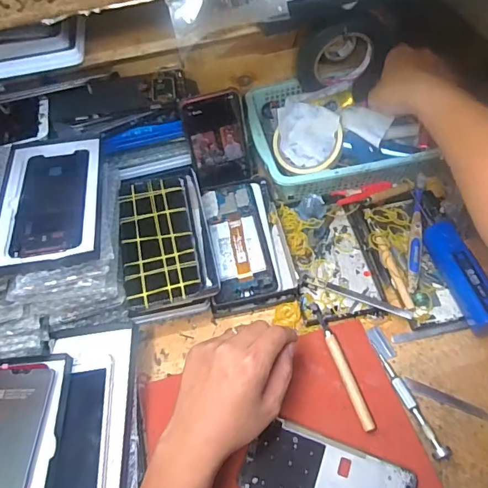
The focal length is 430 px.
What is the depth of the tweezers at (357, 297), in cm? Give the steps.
Edge pixels: (301, 280), (413, 315)
Real size across the view ≈ 13.9 cm
Apparent size = sqrt((413 - 301)^2 + (315 - 280)^2) = 117 px
Distance = focal length * real size / apparent size = 430 * 13.9 / 117 = 51.1 cm
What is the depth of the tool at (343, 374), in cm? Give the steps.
Edge pixels: (314, 302), (371, 431)
Real size across the view ≈ 15.0 cm
Apparent size = sqrt((371 - 314)^2 + (431 - 302)^2) = 141 px
Distance = focal length * real size / apparent size = 430 * 15.0 / 141 = 45.7 cm
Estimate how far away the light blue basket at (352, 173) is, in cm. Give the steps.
Edge pixels: (269, 181), (437, 151)
Real size across the view ≈ 24.1 cm
Apparent size = sqrt((437 - 269)^2 + (181 - 151)^2) = 171 px
Distance = focal length * real size / apparent size = 430 * 24.1 / 171 = 60.6 cm
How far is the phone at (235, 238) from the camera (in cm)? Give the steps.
Edge pixels: (234, 183), (247, 300)
Real size across the view ≈ 14.7 cm
Apparent size = sqrt((247 - 234)^2 + (300 - 183)^2) = 118 px
Distance = focal length * real size / apparent size = 430 * 14.7 / 118 = 53.6 cm
